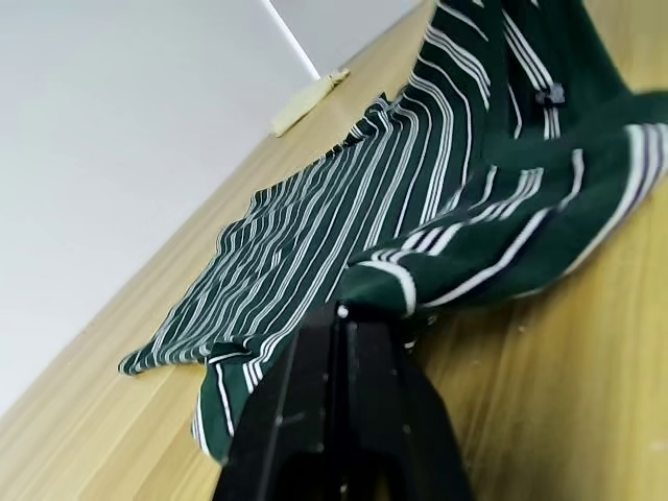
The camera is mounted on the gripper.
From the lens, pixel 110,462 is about 23 centimeters away.
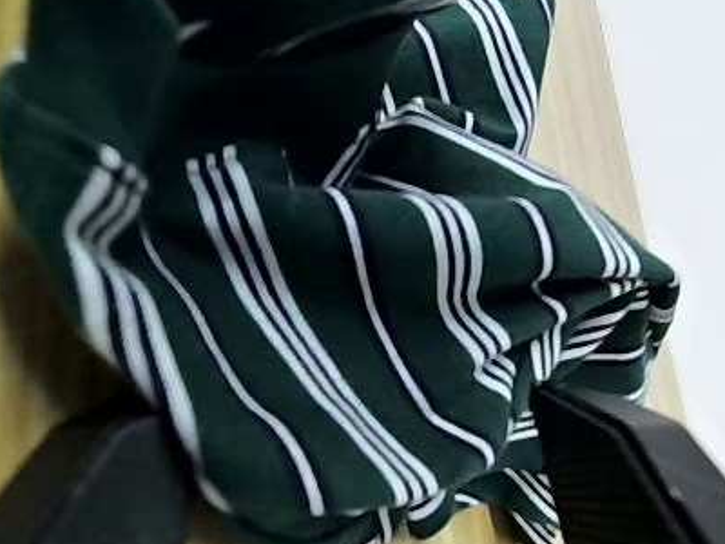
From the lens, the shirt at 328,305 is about 10 centimeters away.
